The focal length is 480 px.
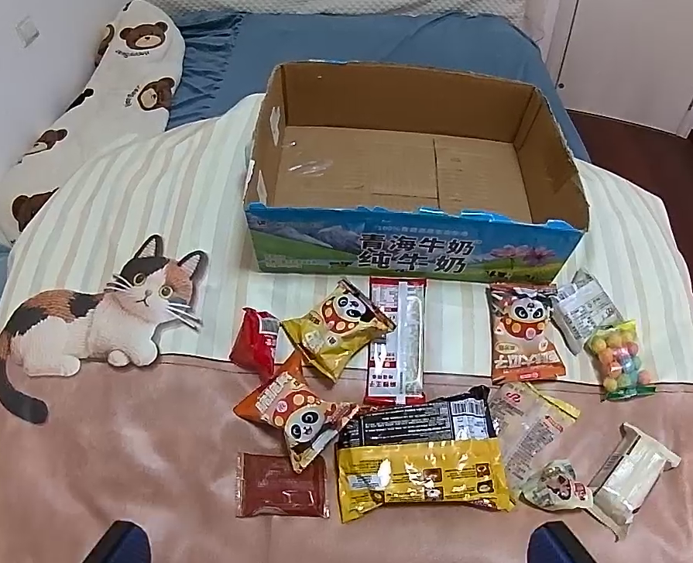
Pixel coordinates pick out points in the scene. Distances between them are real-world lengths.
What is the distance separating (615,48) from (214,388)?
7.191 ft

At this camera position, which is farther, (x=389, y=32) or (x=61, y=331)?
(x=389, y=32)

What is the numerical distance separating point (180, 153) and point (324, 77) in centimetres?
22.1

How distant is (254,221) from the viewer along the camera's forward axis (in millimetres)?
428

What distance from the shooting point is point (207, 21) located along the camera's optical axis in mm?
1587

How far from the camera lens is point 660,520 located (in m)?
0.375

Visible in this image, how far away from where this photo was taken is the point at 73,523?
38.0cm

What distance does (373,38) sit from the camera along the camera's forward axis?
58.99 inches

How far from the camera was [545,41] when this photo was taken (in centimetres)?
175.1

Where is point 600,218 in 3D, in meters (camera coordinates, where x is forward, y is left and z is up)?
(0.578, -0.339, 0.099)

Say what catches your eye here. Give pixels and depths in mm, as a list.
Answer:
- blanket (147, 472): 412 mm
- cardboard box (414, 170): 601 mm

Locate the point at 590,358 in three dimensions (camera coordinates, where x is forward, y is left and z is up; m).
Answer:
(0.477, -0.272, -0.074)

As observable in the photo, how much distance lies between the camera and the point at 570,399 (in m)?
0.455

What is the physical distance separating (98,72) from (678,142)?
8.408 feet

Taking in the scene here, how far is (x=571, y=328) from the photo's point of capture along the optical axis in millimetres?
491

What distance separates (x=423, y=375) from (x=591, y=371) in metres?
0.192

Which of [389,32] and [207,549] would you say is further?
[389,32]

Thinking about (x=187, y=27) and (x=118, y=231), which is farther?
(x=187, y=27)
